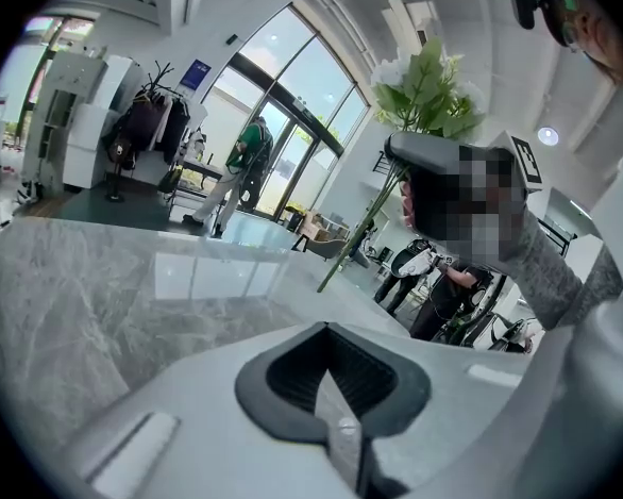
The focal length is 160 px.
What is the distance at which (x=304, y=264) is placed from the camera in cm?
69.8

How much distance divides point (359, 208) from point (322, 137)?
2800mm

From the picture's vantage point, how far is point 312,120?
3.02m

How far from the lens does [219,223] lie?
2.04 metres

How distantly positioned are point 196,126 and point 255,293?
2.83m

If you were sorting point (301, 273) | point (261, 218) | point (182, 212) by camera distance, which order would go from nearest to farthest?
point (301, 273)
point (182, 212)
point (261, 218)

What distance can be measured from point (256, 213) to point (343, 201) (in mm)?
2622

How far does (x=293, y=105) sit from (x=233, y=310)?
12.623 ft

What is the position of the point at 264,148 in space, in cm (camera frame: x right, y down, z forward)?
(-59.1, -121.9, 173.4)

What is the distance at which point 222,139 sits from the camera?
2.45m

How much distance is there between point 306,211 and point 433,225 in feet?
13.58

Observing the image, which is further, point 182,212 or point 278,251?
point 182,212

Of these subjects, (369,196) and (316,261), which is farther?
(369,196)

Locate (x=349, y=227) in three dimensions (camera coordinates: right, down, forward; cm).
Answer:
(133.1, -79.0, 554.5)

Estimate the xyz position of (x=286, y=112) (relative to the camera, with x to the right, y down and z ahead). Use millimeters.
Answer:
(-561, -2794, 2677)

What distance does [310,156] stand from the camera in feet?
11.81

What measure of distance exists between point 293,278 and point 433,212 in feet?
1.56

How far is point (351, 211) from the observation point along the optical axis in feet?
17.23

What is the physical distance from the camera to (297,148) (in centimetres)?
333.0

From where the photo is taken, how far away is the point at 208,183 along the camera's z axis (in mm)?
2382

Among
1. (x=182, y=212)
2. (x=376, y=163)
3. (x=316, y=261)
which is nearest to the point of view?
(x=316, y=261)

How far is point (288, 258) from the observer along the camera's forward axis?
0.67m
